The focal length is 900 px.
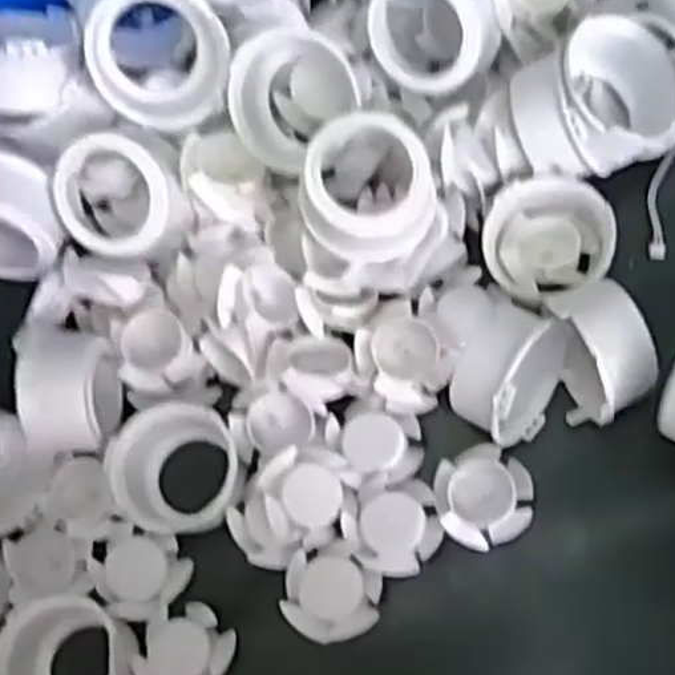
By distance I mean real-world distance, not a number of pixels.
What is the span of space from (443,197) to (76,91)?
6.30 inches

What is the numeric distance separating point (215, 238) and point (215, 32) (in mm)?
83

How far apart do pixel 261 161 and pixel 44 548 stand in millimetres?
192

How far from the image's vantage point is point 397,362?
0.386 metres

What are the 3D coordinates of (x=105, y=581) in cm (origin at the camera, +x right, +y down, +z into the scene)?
(-9.8, 10.6, 39.5)

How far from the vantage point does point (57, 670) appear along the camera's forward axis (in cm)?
39.9

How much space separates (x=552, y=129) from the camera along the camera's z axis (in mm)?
383

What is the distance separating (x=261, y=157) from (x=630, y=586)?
9.38 inches

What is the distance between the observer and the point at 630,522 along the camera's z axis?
13.77 inches

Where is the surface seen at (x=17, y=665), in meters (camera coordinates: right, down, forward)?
(-0.131, 0.136, 0.381)

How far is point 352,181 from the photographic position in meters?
0.403

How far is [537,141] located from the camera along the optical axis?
384mm

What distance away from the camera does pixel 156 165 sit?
40.7 cm

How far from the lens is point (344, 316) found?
0.389 m

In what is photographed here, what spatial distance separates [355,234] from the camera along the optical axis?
1.201 feet

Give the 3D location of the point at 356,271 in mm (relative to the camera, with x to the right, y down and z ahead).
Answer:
(10, -26, 386)

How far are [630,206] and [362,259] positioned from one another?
0.125 metres

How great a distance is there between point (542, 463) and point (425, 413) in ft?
0.179
